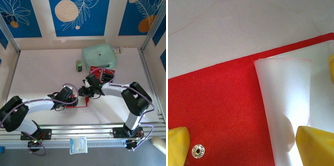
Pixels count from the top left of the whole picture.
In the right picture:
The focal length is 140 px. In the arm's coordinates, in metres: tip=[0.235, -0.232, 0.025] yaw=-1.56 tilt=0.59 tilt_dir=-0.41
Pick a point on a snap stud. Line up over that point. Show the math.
Snap stud: pixel (198, 150)
Spot straight below the gripper: (239, 130)
Gap right in the picture ~ -0.030 m
Gap up in the picture ~ -0.012 m
Picture right, in the arm's axes = (cos(yaw), sin(yaw)) = (cos(-1.56), sin(-1.56)) = (0.011, -1.000)
Picture up, in the arm's axes = (-sin(yaw), cos(yaw)) = (1.000, 0.011)
Move = gap right * picture right + gap up * picture up = -0.030 * (0.011, -1.000) + (-0.012) * (1.000, 0.011) = (-0.012, 0.030) m
Target = tip + move = (0.235, -0.232) + (-0.012, 0.030) = (0.223, -0.202) m
Length of the move = sqrt((-0.012)**2 + 0.030**2) = 0.032 m
Lined up before moving (within 0.02 m)? 0.032 >= 0.02, so no
